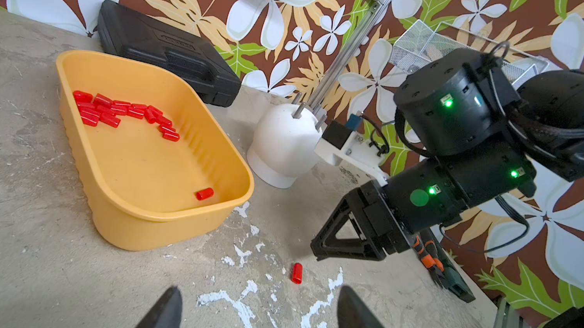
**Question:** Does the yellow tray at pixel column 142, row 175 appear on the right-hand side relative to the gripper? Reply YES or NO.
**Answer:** NO.

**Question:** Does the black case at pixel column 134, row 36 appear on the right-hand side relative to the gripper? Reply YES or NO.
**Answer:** NO.

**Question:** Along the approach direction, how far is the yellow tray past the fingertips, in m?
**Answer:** Around 0.199 m to go.

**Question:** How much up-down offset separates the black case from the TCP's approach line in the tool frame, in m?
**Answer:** Around 0.057 m up, I think.

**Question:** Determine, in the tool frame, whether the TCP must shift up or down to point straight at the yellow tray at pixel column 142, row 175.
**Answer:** It's down in the gripper's frame.

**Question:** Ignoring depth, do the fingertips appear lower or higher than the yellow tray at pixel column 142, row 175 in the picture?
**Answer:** The fingertips are lower in the picture.

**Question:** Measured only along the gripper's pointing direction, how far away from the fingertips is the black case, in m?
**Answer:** That'd be 0.392 m.

